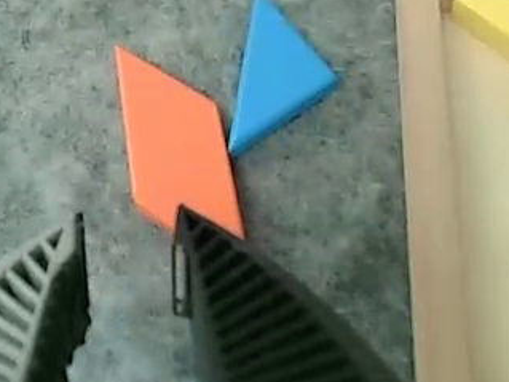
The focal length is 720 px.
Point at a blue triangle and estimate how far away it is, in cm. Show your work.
Position in the image: (276, 69)
Opposite edges: (241, 72), (333, 88)
Size in the image = √((333 − 241)² + (88 − 72)²) = 93 px
Physical size ≈ 2.4 cm
Depth = focal length × physical size ÷ size in the image = 720 × 2.4 ÷ 93 = 18.6 cm
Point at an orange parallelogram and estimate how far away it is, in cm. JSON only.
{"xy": [176, 143], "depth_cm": 18.4}
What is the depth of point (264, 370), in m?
0.090
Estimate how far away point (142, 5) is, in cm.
21.2
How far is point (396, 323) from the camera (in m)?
0.164
